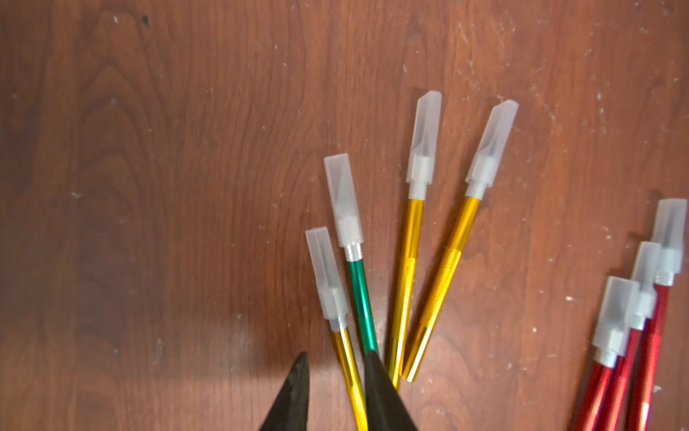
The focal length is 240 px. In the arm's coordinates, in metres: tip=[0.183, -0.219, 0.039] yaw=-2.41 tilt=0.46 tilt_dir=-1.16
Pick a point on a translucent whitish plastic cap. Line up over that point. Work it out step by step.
Translucent whitish plastic cap: at (338, 169)
Where the gripper would land: (331, 330)
Gap right in the picture ≈ 0.003 m
Gap up in the picture ≈ 0.072 m
Picture right, in the arm's axes = (cos(yaw), sin(yaw)) = (cos(-2.41), sin(-2.41)) = (-0.744, -0.668)
Picture up, in the arm's axes = (-sin(yaw), cos(yaw)) = (0.668, -0.744)
Move = gap right × picture right + gap up × picture up = 0.003 × (-0.744, -0.668) + 0.072 × (0.668, -0.744) = (0.046, -0.056) m
Goal = tip + move = (0.183, -0.219) + (0.046, -0.056) = (0.229, -0.275) m
Length of the move = √(0.046² + (-0.056)²) = 0.072 m
Already lined up (within 0.02 m)? 0.072 ≥ 0.02, so no
